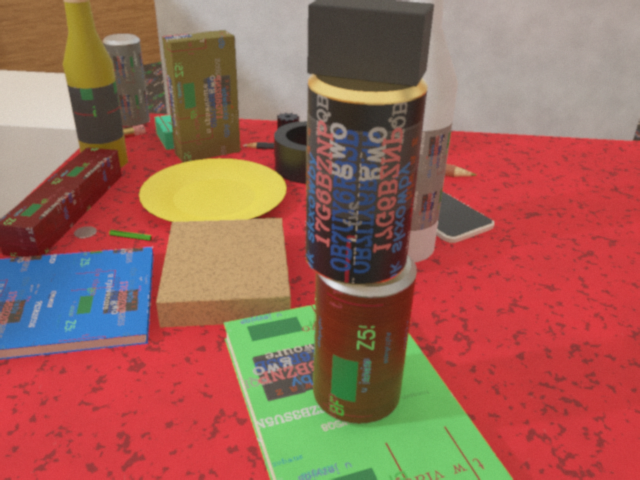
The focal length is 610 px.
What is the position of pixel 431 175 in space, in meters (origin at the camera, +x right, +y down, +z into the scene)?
(0.110, -0.064, 0.599)

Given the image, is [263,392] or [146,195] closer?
[263,392]

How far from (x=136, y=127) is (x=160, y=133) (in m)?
0.047

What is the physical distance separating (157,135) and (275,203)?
31.0cm

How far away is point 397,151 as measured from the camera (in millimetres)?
325

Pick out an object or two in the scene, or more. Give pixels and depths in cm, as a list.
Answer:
- plate (212, 191): 77.0 cm

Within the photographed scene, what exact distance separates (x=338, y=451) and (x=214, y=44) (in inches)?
22.38

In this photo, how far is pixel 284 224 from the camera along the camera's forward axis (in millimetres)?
712

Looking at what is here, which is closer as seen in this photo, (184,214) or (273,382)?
(273,382)

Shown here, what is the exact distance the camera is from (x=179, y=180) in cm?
78.4

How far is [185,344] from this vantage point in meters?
0.532

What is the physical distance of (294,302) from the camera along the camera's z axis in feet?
1.923

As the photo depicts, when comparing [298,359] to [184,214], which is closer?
[298,359]

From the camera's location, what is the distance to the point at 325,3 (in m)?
0.313

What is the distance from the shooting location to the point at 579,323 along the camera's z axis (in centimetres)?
56.9

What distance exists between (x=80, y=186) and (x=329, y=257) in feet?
1.476

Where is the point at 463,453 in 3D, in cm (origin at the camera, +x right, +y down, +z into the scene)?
(9.9, 14.7, 41.6)

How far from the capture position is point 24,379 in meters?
0.491
